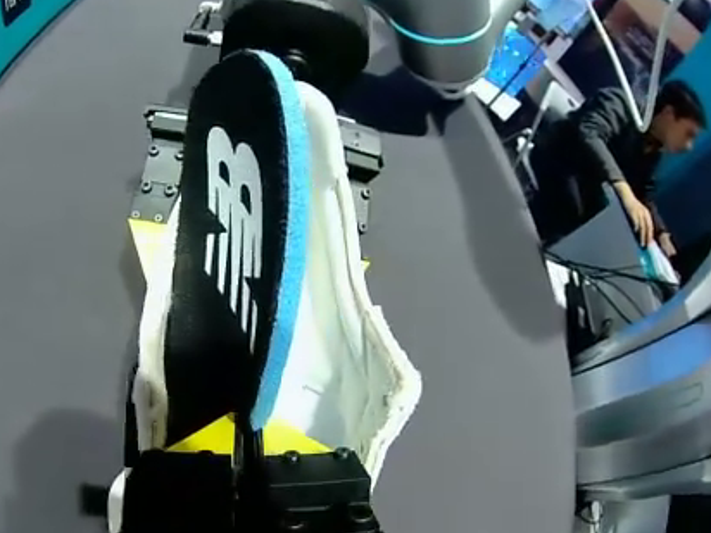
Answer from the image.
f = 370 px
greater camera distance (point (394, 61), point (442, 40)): Point (394, 61)
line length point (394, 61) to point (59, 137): 43.5cm
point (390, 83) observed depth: 42.1cm
